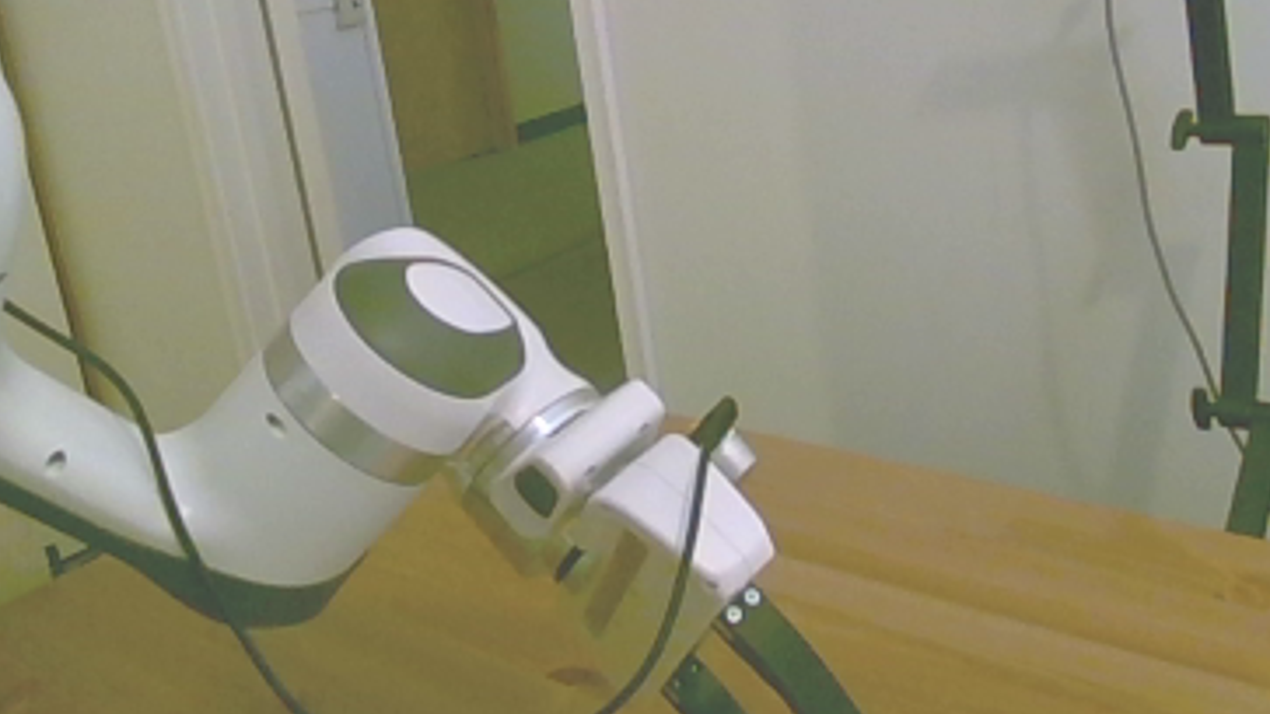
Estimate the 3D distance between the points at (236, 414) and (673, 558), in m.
0.196
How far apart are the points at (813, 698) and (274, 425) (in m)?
0.256
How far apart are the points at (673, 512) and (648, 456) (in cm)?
2.9
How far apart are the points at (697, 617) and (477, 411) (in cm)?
13.2
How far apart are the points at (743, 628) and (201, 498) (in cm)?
23.7
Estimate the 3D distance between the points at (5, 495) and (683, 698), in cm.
32.7
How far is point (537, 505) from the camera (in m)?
0.620
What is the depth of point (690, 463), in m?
0.591
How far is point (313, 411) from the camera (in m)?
0.569
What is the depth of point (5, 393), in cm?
51.9
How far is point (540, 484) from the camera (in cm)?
60.9
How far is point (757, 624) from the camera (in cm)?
59.6
